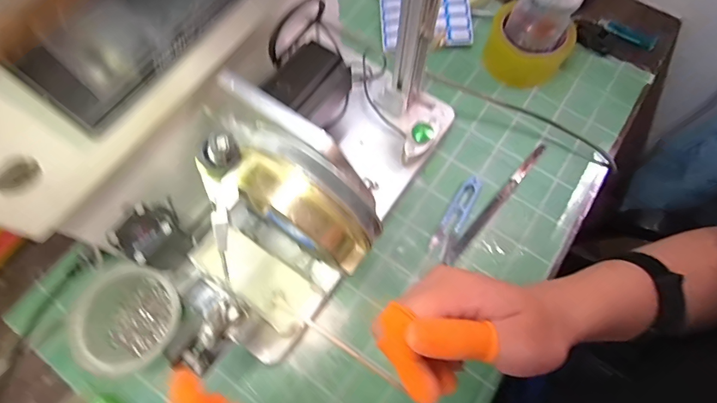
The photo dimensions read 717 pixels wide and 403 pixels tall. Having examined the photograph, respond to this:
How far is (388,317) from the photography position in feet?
0.73

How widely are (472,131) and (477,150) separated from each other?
0.084 feet

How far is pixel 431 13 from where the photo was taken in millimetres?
343

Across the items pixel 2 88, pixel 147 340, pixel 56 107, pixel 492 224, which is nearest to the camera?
pixel 2 88

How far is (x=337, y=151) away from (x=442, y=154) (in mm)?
252

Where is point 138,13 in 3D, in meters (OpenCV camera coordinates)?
(-0.118, -0.101, 0.211)

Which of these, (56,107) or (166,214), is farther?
(166,214)

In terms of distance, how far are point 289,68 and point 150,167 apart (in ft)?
0.51

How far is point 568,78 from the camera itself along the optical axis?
50.0cm

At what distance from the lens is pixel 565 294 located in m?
0.28

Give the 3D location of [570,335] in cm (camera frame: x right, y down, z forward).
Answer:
(13.4, 8.4, 24.9)

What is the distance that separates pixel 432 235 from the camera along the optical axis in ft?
1.45

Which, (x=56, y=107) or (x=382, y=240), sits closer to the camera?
(x=56, y=107)

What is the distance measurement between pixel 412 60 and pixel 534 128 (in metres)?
0.20

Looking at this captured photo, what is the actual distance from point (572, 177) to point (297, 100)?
0.33m

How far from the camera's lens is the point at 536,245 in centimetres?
43.7

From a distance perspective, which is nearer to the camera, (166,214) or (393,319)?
(393,319)

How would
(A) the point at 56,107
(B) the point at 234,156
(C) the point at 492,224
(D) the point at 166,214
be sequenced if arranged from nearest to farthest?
(A) the point at 56,107 → (B) the point at 234,156 → (D) the point at 166,214 → (C) the point at 492,224

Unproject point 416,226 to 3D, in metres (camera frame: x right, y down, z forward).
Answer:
(0.065, 0.028, 0.443)

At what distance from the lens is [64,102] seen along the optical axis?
20.3 cm

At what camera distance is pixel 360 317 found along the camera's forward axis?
0.41m

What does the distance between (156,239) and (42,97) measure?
15.9 cm

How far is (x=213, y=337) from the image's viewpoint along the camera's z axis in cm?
28.6
